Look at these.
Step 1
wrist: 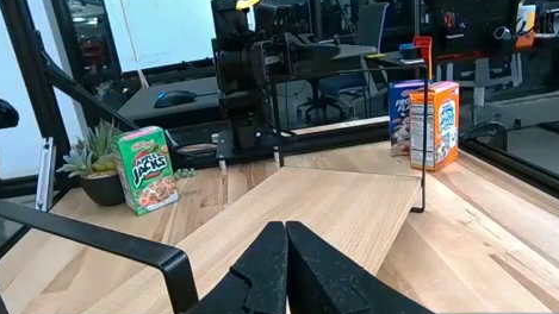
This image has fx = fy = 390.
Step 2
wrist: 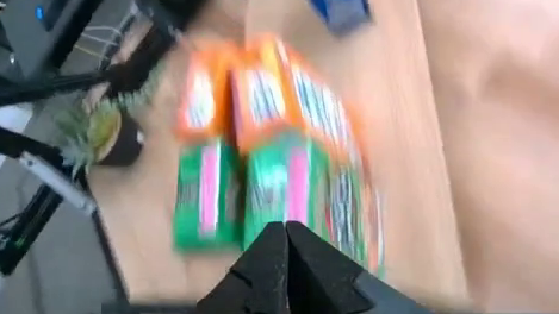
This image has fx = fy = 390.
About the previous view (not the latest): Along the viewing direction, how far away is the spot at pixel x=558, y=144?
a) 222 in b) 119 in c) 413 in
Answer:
b
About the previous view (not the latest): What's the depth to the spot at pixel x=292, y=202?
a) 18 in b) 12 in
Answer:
a
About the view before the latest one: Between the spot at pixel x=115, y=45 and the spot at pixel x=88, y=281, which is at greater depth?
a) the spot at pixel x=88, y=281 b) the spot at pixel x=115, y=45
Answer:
b
